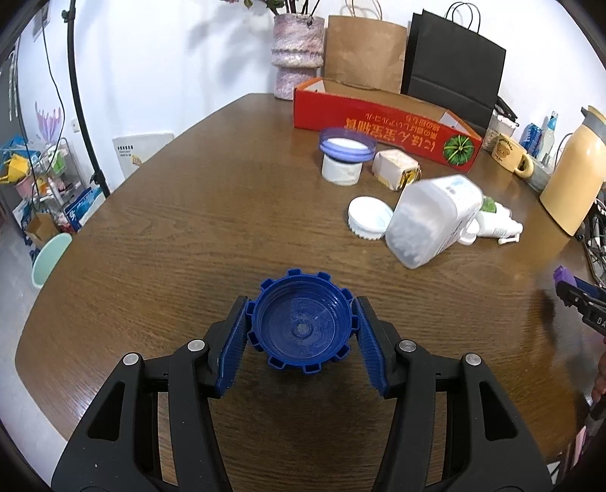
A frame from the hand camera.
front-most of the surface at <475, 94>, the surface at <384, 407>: surface at <384, 407>
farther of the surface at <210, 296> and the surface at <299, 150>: surface at <299, 150>
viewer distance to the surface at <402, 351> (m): 0.069
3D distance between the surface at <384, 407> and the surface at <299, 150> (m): 0.297
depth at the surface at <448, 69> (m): 0.358
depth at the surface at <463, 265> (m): 0.179
